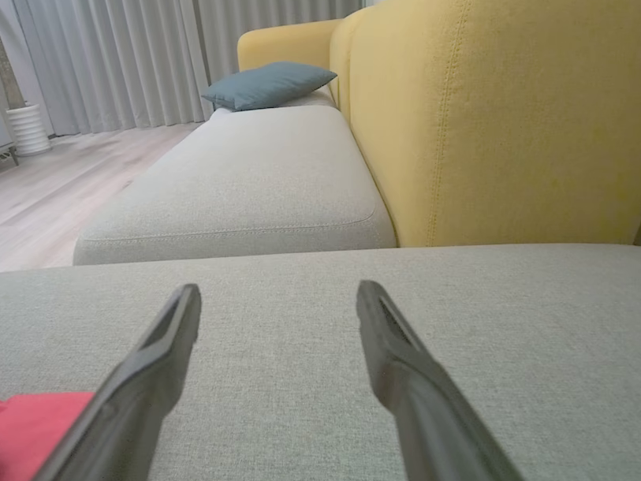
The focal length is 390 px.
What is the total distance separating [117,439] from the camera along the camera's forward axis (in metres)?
0.06

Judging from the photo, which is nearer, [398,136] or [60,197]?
[398,136]

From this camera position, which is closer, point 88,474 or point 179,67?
point 88,474

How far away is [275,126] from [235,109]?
0.58 m

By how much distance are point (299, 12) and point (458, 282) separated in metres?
3.57

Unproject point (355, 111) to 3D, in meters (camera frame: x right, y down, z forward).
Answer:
(0.103, -0.386, 1.211)

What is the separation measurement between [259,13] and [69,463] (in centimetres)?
385.1

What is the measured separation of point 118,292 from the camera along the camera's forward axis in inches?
15.20

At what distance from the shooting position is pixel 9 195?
199.1 centimetres

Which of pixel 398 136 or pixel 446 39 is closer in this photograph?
pixel 446 39

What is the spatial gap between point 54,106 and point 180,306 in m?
4.48

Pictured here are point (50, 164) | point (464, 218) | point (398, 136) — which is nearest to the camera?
point (464, 218)

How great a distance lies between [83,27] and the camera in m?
3.27

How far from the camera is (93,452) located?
0.186ft

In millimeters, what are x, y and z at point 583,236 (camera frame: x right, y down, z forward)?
(350, -4, 559)

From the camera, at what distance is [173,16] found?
328.5 cm

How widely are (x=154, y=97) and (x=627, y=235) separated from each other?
3.82 m

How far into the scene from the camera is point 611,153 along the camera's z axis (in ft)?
1.67

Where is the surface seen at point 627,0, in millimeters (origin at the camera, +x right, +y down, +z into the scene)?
(321, -252, 443)

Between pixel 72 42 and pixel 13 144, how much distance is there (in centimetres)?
126.6

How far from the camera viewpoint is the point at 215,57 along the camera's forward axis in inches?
136.09

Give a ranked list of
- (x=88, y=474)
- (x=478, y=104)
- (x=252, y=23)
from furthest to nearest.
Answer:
(x=252, y=23) → (x=478, y=104) → (x=88, y=474)

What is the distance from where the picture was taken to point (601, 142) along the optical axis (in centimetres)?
50.2
